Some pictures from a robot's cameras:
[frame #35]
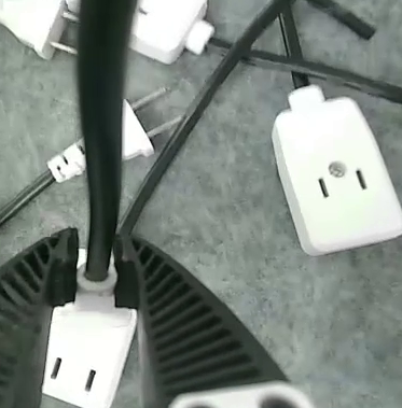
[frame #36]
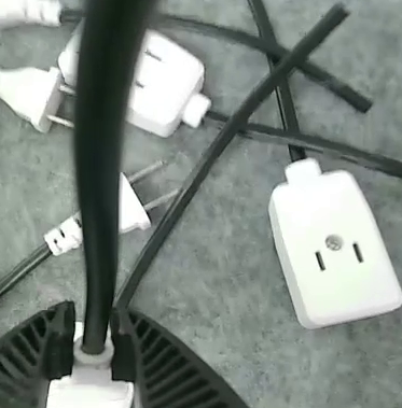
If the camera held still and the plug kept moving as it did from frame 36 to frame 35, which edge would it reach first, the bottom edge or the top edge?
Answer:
the top edge
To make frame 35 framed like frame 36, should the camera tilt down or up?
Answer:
up
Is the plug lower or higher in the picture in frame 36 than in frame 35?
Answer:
lower
